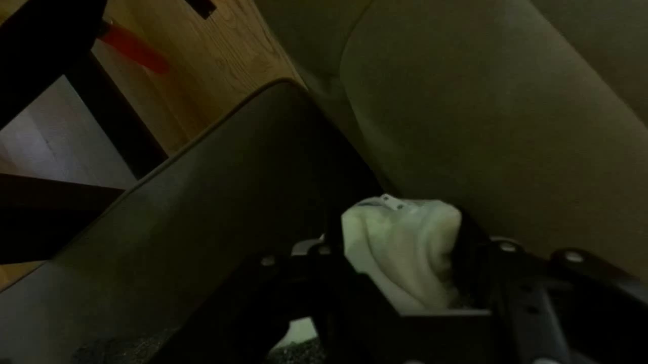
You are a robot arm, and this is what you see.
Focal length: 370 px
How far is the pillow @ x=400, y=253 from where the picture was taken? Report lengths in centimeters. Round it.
16 cm
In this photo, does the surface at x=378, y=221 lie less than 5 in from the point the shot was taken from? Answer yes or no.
no
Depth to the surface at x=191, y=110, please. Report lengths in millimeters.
987 mm
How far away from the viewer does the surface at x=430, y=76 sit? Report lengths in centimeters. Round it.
17 cm
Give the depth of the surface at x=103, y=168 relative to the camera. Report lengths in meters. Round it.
0.98 m
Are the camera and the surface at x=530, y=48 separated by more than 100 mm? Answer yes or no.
yes
